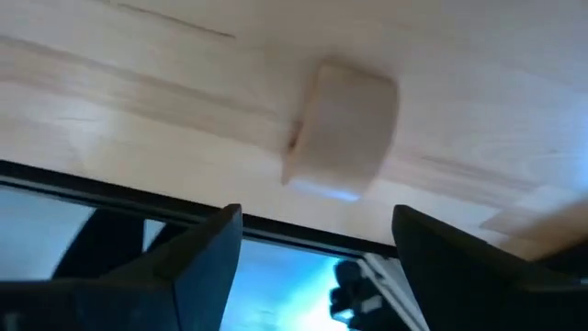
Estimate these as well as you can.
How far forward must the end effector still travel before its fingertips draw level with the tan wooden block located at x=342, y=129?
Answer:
18 millimetres from the fingertips.
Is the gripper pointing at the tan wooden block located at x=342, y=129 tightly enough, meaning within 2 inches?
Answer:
yes
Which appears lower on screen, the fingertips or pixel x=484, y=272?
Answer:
In the shot, pixel x=484, y=272 appears lower than the fingertips.
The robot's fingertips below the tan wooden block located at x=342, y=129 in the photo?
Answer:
Yes.
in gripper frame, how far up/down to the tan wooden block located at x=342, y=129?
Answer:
The gripper should go 28 millimetres up.
